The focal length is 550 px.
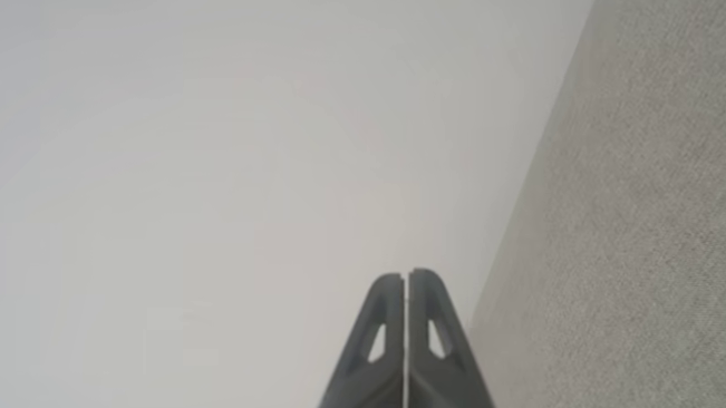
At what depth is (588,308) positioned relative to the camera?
293mm

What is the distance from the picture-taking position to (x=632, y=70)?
0.287 m

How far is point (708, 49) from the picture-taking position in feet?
0.732

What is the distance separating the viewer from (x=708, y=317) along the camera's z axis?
200mm
